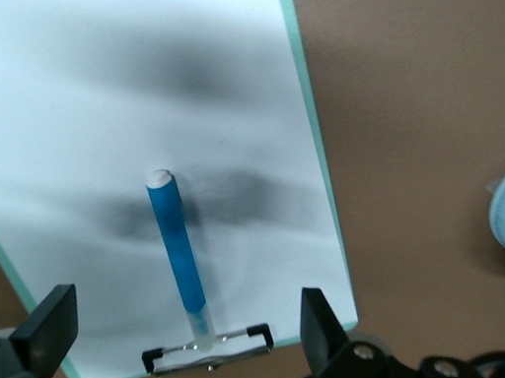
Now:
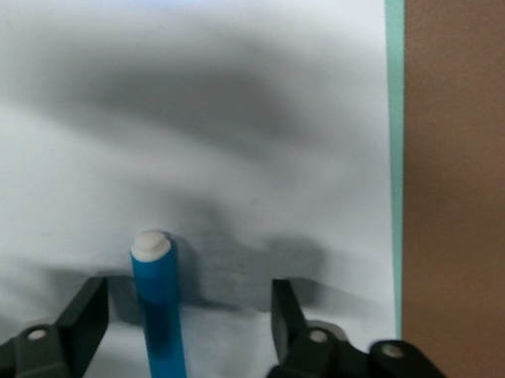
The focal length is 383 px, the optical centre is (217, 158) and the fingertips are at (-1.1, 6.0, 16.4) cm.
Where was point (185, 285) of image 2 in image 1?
[186, 204]
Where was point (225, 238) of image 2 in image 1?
[206, 169]
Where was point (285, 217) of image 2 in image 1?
[243, 151]
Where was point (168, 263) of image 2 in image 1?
[171, 190]
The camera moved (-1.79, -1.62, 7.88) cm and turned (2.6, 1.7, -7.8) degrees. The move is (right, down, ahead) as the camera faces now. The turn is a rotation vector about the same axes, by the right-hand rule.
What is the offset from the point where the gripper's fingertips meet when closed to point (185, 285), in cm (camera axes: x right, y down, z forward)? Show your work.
In image 1: (186, 204)
Lens distortion: small
Without the rotation = (186, 204) rotated by (-2.6, -1.7, 7.8) degrees = (167, 216)
Disparity in y = 216 - 285 = -69 px
Pixels from centre = 216 - 158 = 58 px
Depth = (focal length * move down - pixels from centre * move ahead) / disparity = (383 * (-1.62) - 58 * 7.88) / (-69) = (-620.46 - 457.04) / (-69) = -1077.5 / (-69) = 15.6 cm
Right of the camera = (x - centre x) * depth / focal length = (185 - 217) * 15.6 / 383 = -1.3 cm
Down from the camera = (y - centre y) * depth / focal length = (285 - 158) * 15.6 / 383 = 5.2 cm
Offset = (right, down, depth) - fingertips = (-1.3, 5.2, 15.6) - (-1.1, 6.0, 16.4) = (-0.2, -0.8, -0.8) cm
Would closing now pinch that exact spot? yes
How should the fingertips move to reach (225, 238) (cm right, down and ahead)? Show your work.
In image 1: (206, 169)
Lens distortion: small
Without the rotation = (206, 169) rotated by (-2.6, -1.7, 7.8) degrees = (192, 184)
Disparity in y = 184 - 238 = -54 px
Pixels from centre = 184 - 158 = 26 px
Depth = (focal length * move down - pixels from centre * move ahead) / disparity = (383 * (-1.62) - 26 * 7.88) / (-54) = (-620.46 - 204.88) / (-54) = -825.34 / (-54) = 15.3 cm
Right of the camera = (x - centre x) * depth / focal length = (225 - 217) * 15.3 / 383 = 0.3 cm
Down from the camera = (y - centre y) * depth / focal length = (238 - 158) * 15.3 / 383 = 3.2 cm
Offset = (right, down, depth) - fingertips = (0.3, 3.2, 15.3) - (-1.1, 6.0, 16.4) = (1.4, -2.8, -1.1) cm
Would closing now pinch that exact spot? no
